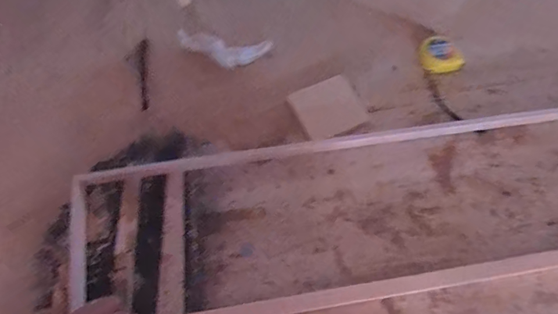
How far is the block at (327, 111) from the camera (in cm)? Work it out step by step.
Opposite edges: (299, 123), (357, 95)
True size: about 11.1 cm
Apparent size = sqrt((357 - 299)^2 + (123 - 95)^2) = 64 px
Focal length: about 380 px
Depth = focal length * true size / apparent size = 380 * 11.1 / 64 = 65.9 cm
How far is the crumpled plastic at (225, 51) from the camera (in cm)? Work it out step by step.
Opposite edges: (177, 35), (272, 48)
True size: about 17.7 cm
Apparent size = sqrt((272 - 177)^2 + (48 - 35)^2) = 96 px
Depth = focal length * true size / apparent size = 380 * 17.7 / 96 = 70.1 cm
